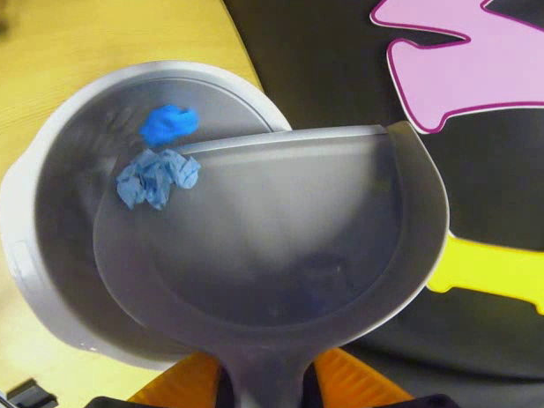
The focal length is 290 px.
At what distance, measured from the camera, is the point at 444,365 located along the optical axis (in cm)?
42.1

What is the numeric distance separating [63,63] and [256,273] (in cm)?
44.0

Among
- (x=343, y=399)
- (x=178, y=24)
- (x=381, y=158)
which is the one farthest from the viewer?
(x=178, y=24)

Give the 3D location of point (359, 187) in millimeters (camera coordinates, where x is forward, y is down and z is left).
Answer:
(160, -12, -51)

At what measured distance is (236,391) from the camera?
0.087 meters

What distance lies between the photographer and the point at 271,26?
43.6cm

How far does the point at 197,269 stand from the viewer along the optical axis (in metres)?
0.163

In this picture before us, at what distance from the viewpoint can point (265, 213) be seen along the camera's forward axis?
0.168 metres

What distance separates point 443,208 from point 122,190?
0.189m

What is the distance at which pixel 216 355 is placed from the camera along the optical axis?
110 millimetres

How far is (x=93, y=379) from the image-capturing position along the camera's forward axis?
274mm

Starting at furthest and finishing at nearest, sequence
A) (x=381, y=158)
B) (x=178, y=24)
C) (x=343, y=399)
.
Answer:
(x=178, y=24)
(x=381, y=158)
(x=343, y=399)

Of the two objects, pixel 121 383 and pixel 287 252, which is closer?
pixel 287 252

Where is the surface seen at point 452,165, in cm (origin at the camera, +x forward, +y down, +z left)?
(33.3, -6.5, -25.2)

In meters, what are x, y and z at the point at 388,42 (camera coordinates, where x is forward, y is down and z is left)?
(0.313, -0.261, -0.166)

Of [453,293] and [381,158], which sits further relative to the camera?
[453,293]

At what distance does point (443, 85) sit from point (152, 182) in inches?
14.34

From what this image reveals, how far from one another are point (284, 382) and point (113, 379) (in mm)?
383

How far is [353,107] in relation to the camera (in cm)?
40.9

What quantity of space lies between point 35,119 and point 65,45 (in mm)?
160

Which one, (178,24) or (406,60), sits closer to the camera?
(406,60)

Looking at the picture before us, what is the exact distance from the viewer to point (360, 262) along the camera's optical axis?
6.07 inches

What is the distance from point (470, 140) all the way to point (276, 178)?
305 millimetres
